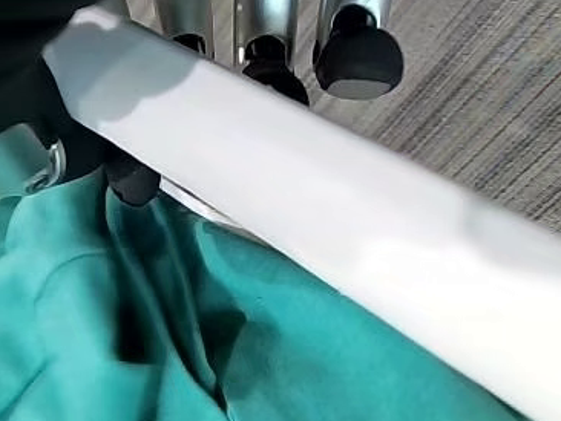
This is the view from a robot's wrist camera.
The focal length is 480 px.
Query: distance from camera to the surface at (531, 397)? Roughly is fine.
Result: 3 inches
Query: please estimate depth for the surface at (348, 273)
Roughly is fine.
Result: 3 inches
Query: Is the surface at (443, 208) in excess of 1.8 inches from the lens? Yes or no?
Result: yes
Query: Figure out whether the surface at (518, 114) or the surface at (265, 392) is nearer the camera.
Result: the surface at (265, 392)
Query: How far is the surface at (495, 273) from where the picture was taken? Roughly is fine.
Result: 3 inches
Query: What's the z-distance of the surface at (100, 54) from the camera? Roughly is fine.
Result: 3 inches
